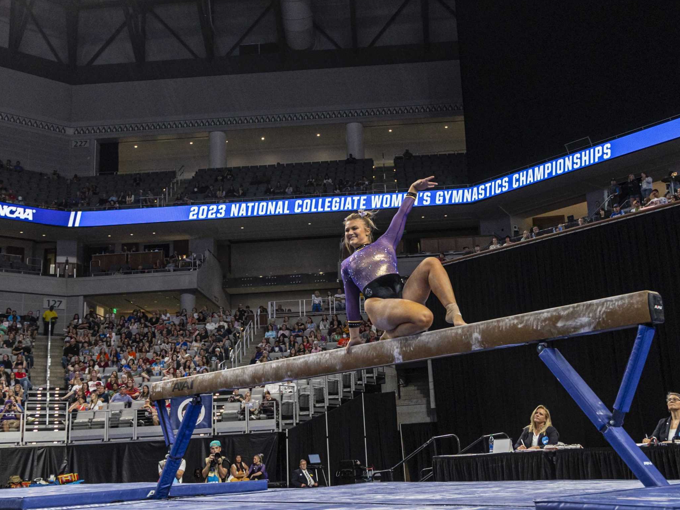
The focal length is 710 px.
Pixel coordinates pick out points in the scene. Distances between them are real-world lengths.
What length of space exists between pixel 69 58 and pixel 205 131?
6.43 metres

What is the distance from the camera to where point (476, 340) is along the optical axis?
4.06m

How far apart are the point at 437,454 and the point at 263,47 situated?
62.8 feet

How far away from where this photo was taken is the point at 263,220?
87.2 feet

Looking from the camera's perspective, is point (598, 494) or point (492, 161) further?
point (492, 161)

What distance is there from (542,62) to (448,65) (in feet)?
24.8

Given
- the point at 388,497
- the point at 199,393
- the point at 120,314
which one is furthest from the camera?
the point at 120,314

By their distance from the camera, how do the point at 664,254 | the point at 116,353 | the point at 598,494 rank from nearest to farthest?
the point at 598,494 → the point at 664,254 → the point at 116,353

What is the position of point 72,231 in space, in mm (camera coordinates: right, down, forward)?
(-10231, -906, 26991)

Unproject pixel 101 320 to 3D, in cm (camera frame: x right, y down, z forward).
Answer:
(-812, 223, 2407)

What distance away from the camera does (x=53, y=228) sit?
26.4 metres

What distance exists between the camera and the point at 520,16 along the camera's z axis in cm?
2171

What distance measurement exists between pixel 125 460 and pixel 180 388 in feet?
30.1

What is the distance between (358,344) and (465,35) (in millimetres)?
20631

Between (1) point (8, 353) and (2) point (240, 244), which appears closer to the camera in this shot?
(1) point (8, 353)

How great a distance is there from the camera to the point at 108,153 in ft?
97.1

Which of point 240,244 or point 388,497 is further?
point 240,244

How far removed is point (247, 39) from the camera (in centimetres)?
2964

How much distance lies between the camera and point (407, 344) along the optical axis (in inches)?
171

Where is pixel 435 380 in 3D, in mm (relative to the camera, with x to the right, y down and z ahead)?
(2146, 2821, 15979)

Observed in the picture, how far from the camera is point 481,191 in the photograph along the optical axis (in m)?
23.2

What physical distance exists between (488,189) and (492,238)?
1.63m

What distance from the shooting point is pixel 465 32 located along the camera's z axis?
23.3m
